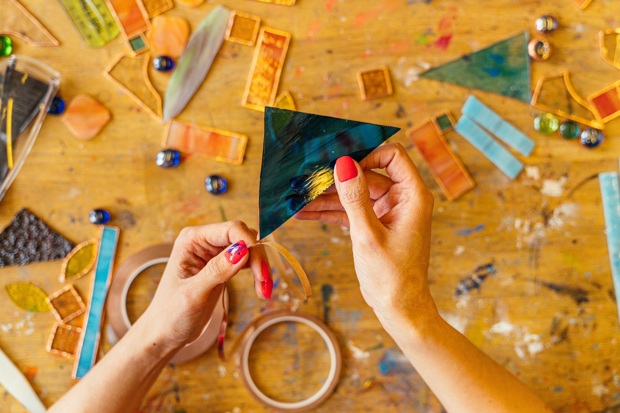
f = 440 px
Before I do anything, I need to know how wide the green triangular glass piece at pixel [305, 158] is. Use centimetres. Round it.
Best guess: 8 centimetres.
How long is the orange glass rectangle at pixel [205, 142], as best you can tell, in centimetres? Round it.
Approximately 7 centimetres.
how long the teal glass rectangle at pixel [97, 300] is, in centimetres? Round it.
12 centimetres.
What's the orange glass rectangle at pixel [205, 142]'s width, in centimetres? Round it.
It's about 2 centimetres across.
Actual length of the pale orange glass shape at pixel [266, 69], please. Use centimetres. Round it.
About 6 centimetres, I think.
I'd like to know the distance between the orange glass rectangle at pixel [205, 142] and the green triangular glass piece at pixel [305, 158]. Use centimetres. Round it.
Straight line: 11 centimetres.
